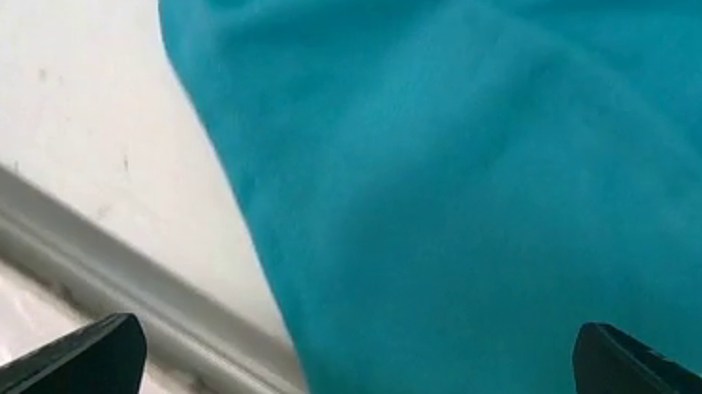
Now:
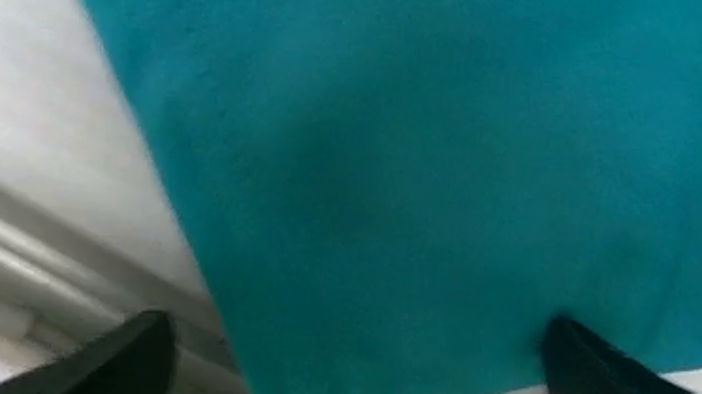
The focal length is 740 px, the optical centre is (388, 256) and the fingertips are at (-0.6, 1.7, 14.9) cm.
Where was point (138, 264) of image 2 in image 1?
[257, 328]
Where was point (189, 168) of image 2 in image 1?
[276, 256]
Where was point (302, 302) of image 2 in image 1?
[351, 346]
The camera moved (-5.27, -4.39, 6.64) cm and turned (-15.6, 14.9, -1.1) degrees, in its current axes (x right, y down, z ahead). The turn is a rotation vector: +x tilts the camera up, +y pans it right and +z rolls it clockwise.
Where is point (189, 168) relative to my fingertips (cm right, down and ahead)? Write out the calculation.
In image 1: (276, 256)
Lens distortion: small
With the camera's turn undone = (276, 256) rotated by (15.6, -14.9, 1.1) degrees = (58, 35)
Parallax in y = 35 - 168 = -133 px
Pixels from centre = 35 - 256 = -221 px
Depth = (focal length · move down - pixels from centre · move ahead) / parallax = (740 · (-4.39) - (-221) · 6.64) / (-133) = (-3248.6 - (-1467.44)) / (-133) = -1781.16 / (-133) = 13.4 cm
Right of the camera = (x - centre x) · depth / focal length = (189 - 388) · 13.4 / 740 = -3.6 cm
Down from the camera = (y - centre y) · depth / focal length = (168 - 256) · 13.4 / 740 = -1.6 cm
Offset = (right, down, depth) - fingertips = (-3.6, -1.6, 13.4) - (-0.6, 1.7, 14.9) = (-3.0, -3.3, -1.5) cm
Between the fingers? no
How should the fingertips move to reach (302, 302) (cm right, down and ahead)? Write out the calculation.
In image 1: (351, 346)
Lens distortion: small
With the camera's turn undone = (351, 346) rotated by (15.6, -14.9, 1.1) degrees = (149, 139)
Parallax in y = 139 - 302 = -163 px
Pixels from centre = 139 - 256 = -117 px
Depth = (focal length · move down - pixels from centre · move ahead) / parallax = (740 · (-4.39) - (-117) · 6.64) / (-163) = (-3248.6 - (-776.88)) / (-163) = -2471.72 / (-163) = 15.2 cm
Right of the camera = (x - centre x) · depth / focal length = (302 - 388) · 15.2 / 740 = -1.8 cm
Down from the camera = (y - centre y) · depth / focal length = (302 - 256) · 15.2 / 740 = 0.9 cm
Offset = (right, down, depth) - fingertips = (-1.8, 0.9, 15.2) - (-0.6, 1.7, 14.9) = (-1.2, -0.8, 0.3) cm
Between the fingers? maybe
